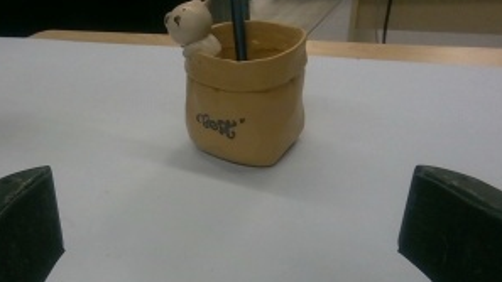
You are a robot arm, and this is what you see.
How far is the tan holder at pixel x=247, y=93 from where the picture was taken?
Estimated at 21.9 cm.

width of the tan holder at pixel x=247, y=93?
It's about 7.5 cm across.

